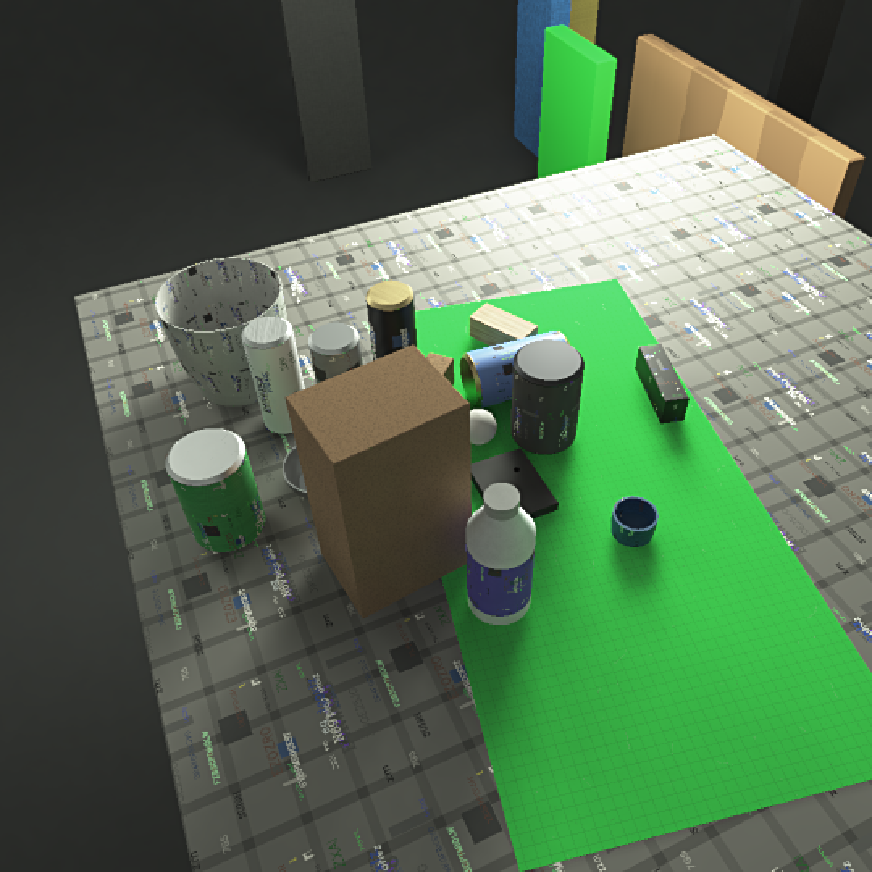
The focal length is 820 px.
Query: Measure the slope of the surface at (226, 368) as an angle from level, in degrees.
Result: 83 deg.
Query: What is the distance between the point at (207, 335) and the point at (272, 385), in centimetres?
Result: 9cm.
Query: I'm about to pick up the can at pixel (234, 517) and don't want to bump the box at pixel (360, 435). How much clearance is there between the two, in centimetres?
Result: 7cm.
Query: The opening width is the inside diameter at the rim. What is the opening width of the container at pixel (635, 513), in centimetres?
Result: 4cm.
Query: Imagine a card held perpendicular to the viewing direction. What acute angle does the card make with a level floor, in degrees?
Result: 44 deg.
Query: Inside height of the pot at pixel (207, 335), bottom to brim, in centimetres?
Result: 12cm.
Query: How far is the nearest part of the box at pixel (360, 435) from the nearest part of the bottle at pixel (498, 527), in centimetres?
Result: 2cm.
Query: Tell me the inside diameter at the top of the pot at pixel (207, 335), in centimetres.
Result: 14cm.
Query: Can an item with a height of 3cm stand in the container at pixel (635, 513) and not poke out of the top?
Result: No.
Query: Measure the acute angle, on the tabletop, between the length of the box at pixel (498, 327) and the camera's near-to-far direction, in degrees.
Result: 49 deg.
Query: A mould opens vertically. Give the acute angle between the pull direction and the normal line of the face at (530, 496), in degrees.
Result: 0 deg.
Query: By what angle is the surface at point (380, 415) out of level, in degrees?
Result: 0 deg.
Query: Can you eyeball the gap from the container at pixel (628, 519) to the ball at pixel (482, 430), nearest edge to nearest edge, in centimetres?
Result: 16cm.
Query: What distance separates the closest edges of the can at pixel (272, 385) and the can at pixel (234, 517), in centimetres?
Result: 10cm.
